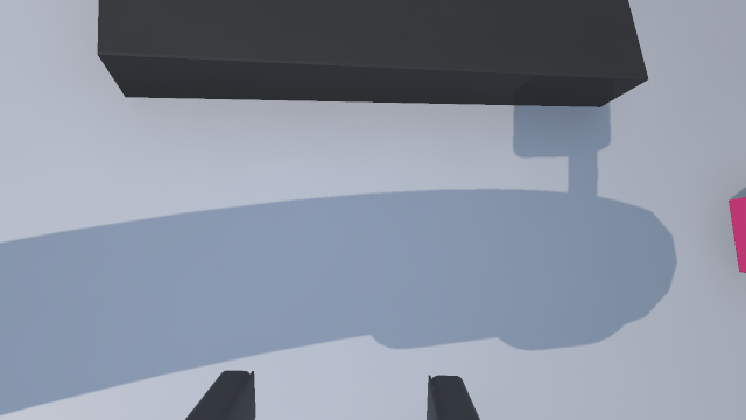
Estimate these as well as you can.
Q1. Pixel column 720, row 195: nearer than 0.5m to the end effector's fingertips?
A1. yep

Q2. Is the target, pixel column 54, row 119, left or right of where the fingers are?
A2. left

Q3. Please estimate how far pixel column 667, row 415 lies ahead of the gripper tips along its pointing axis. Report lengths in meters. A rough figure will do. Just the number.
A3. 0.09

Q4. You're trying to reach pixel column 667, row 415. Move left or right?
A4. right

Q5. In the wrist camera image, does the gripper need to move up or down to point straight at pixel column 667, row 415?
A5. down

